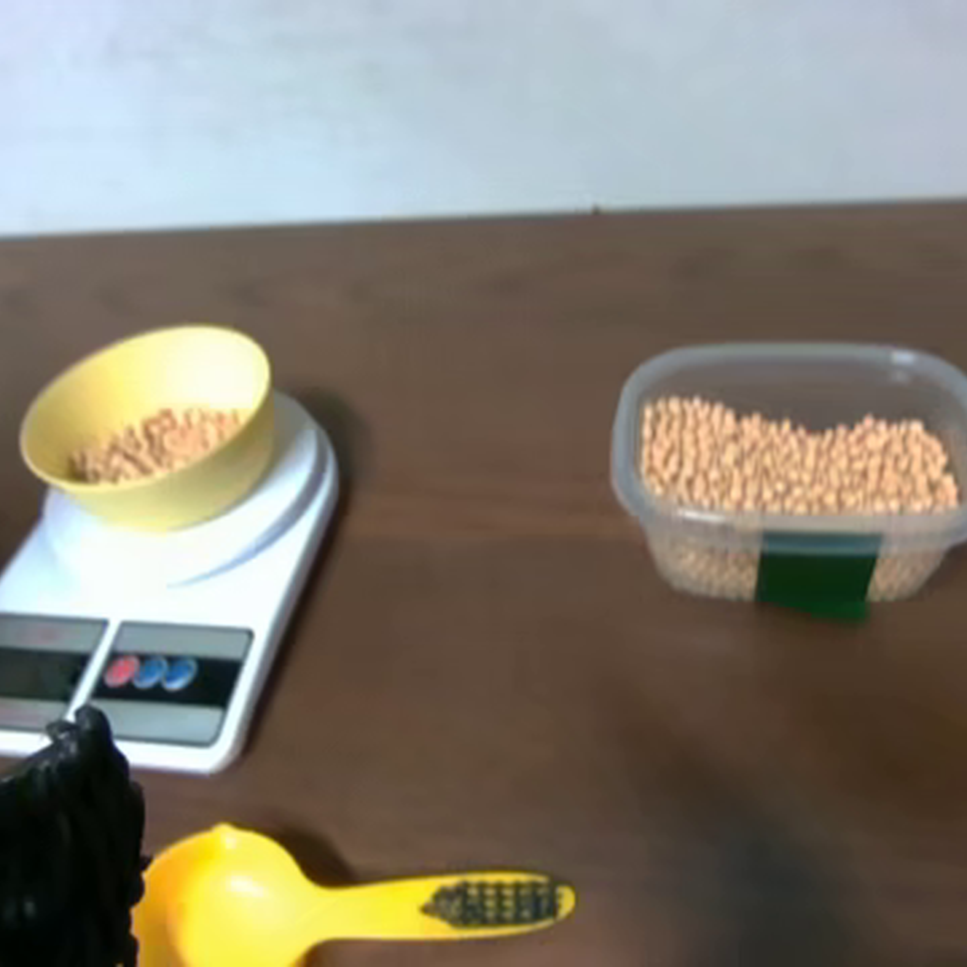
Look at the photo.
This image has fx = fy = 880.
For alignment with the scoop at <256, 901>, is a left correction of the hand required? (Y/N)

Y

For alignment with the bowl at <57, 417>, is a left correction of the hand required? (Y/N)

Y

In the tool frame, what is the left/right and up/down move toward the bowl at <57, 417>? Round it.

0.24 m to the left / 0.08 m down

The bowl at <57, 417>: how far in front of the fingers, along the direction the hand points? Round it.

0.33 m

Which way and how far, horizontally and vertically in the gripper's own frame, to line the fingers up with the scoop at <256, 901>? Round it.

0.10 m to the left / 0.19 m down

